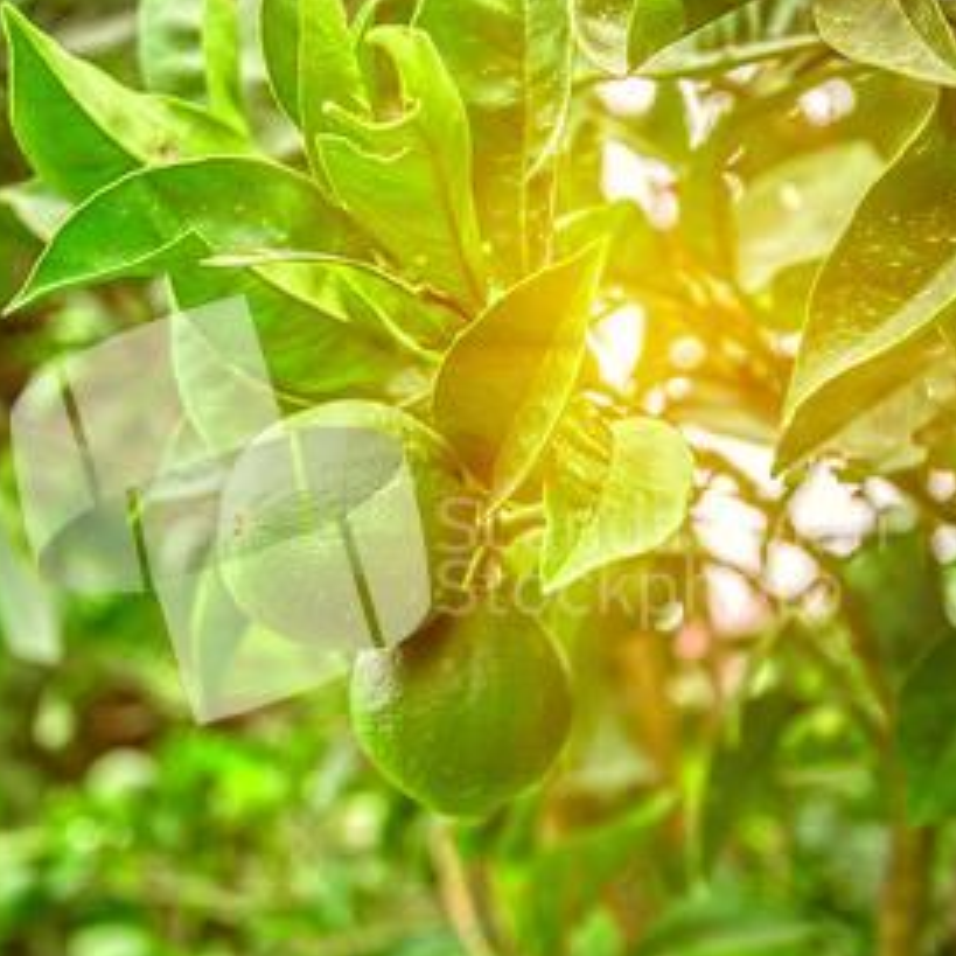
Operator: In this image, is the green lime fruit at <344, 527> narrower than 9 centimetres?
Robot: Yes.
Operator: Depth reading at the green lime fruit at <344, 527>?
Robot: The green lime fruit at <344, 527> sits about 25.7 centimetres away.
